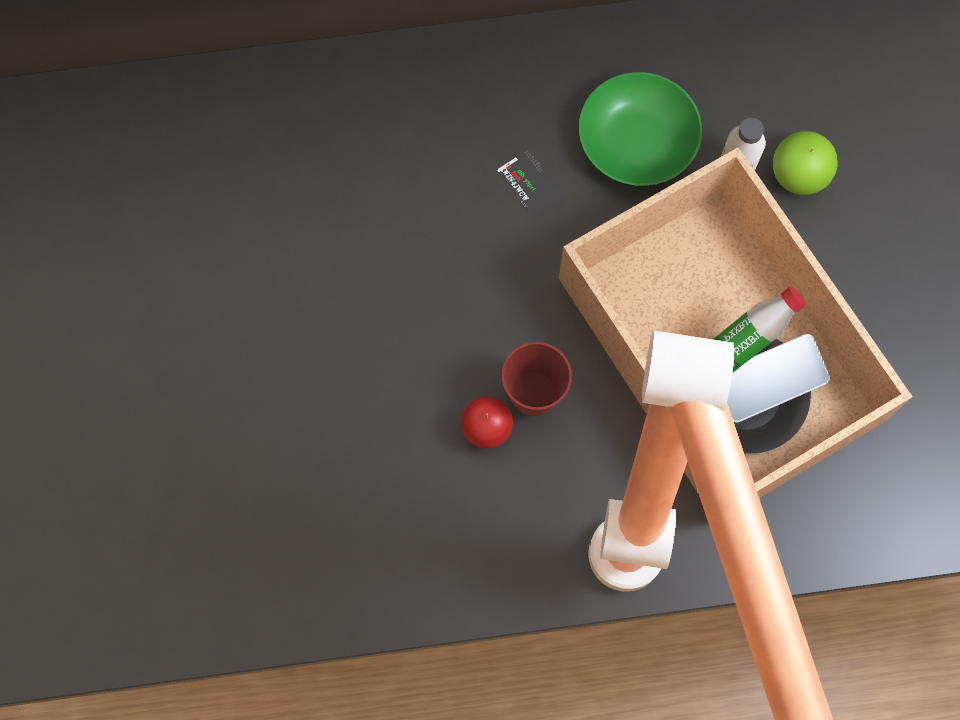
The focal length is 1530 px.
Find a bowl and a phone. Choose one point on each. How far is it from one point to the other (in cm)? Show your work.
Bowl: at (640, 128), depth ≈ 206.7 cm
Phone: at (776, 377), depth ≈ 193.1 cm
Gap in the image plane ≈ 37.0 cm
Depth gap = 206.7 - 193.1 = 13.6 cm
Total distance = √(gap in the image plane² + depth gap²) = √(37.0² + 13.6²) = 39.4 cm
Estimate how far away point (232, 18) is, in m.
2.12
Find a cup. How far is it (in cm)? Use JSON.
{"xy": [536, 377], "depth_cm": 197.0}
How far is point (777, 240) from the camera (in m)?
1.95
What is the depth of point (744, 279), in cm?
200.9
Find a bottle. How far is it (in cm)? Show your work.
Pixel: (761, 325)
Edges: (748, 311), (772, 341)
Size in the image = √((772 - 748)² + (341 - 311)²) = 38 px
Real size ≈ 4.7 cm
Distance from the camera = focal length · real size / size in the image = 1530 · 4.7 / 38 = 189.2 cm
